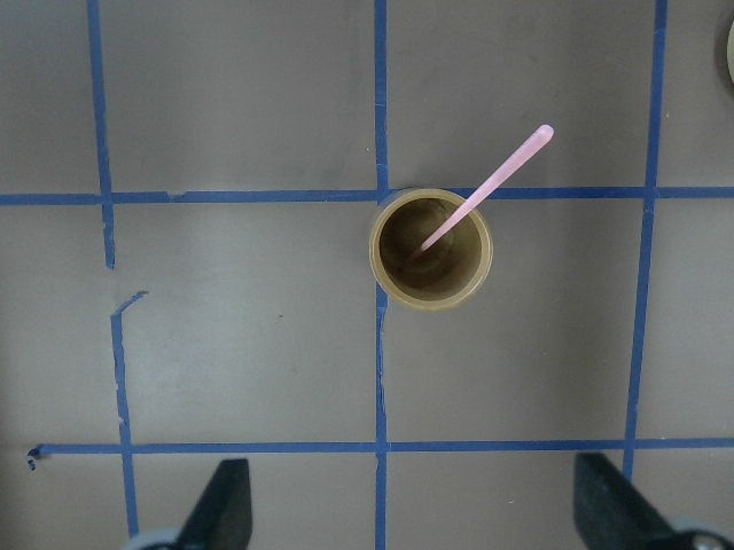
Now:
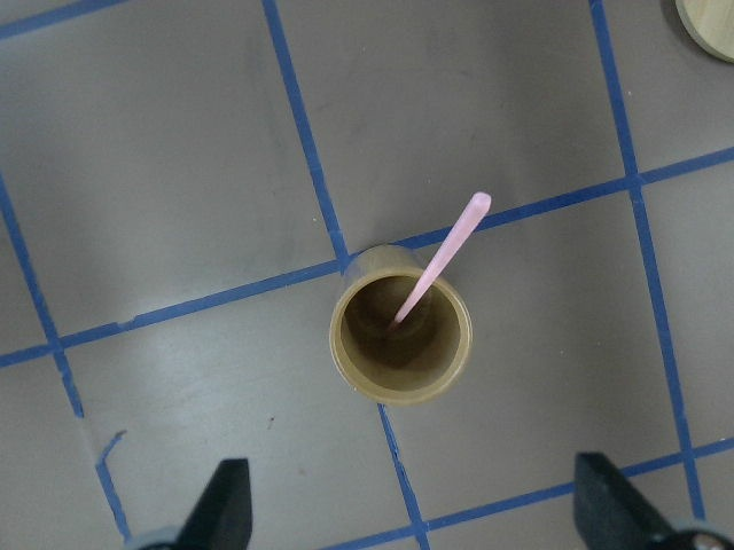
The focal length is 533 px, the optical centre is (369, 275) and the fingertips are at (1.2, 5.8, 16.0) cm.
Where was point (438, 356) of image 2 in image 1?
[451, 284]
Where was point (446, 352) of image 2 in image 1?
[460, 280]
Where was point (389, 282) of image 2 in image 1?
[418, 220]
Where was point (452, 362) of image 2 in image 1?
[466, 286]
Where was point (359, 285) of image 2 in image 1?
[403, 200]
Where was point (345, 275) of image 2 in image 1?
[383, 203]
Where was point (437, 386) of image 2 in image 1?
[449, 301]
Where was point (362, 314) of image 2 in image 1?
[388, 242]
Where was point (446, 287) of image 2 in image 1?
[480, 218]
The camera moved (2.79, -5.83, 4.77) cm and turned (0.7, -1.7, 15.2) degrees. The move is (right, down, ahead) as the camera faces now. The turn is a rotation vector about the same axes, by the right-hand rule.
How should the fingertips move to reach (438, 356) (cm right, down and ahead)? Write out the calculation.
Match in image 1: (451, 284)
Lens distortion: small
With the camera's turn undone = (451, 284) rotated by (-0.7, 1.7, -15.2) degrees = (467, 266)
Shift in y = 266 - 356 = -90 px
Pixels from centre = 266 - 275 = -9 px
Depth = (focal length * move down - pixels from centre * move ahead) / shift = (533 * (-5.83) - (-9) * 4.77) / (-90) = (-3107.39 - (-42.93)) / (-90) = -3064.46 / (-90) = 34.0 cm
Right of the camera = (x - centre x) * depth / focal length = (438 - 369) * 34.0 / 533 = 4.4 cm
Down from the camera = (y - centre y) * depth / focal length = (356 - 275) * 34.0 / 533 = 5.2 cm
From the fingertips = (right, down, depth) - fingertips = (4.4, 5.2, 34.0) - (1.2, 5.8, 16.0) = (3.2, -0.6, 18.0) cm
Would closing now pinch that exact spot? no
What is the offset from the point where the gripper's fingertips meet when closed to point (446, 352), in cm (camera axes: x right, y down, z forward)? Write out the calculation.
Match in image 1: (460, 280)
Lens distortion: small
With the camera's turn undone = (460, 280) rotated by (-0.7, 1.7, -15.2) degrees = (475, 260)
Shift in y = 260 - 352 = -92 px
Pixels from centre = 260 - 275 = -15 px
Depth = (focal length * move down - pixels from centre * move ahead) / shift = (533 * (-5.83) - (-15) * 4.77) / (-92) = (-3107.39 - (-71.55)) / (-92) = -3035.84 / (-92) = 33.0 cm
Right of the camera = (x - centre x) * depth / focal length = (446 - 369) * 33.0 / 533 = 4.8 cm
Down from the camera = (y - centre y) * depth / focal length = (352 - 275) * 33.0 / 533 = 4.8 cm
From the fingertips = (right, down, depth) - fingertips = (4.8, 4.8, 33.0) - (1.2, 5.8, 16.0) = (3.6, -1.0, 17.0) cm
Would closing now pinch that exact spot? no
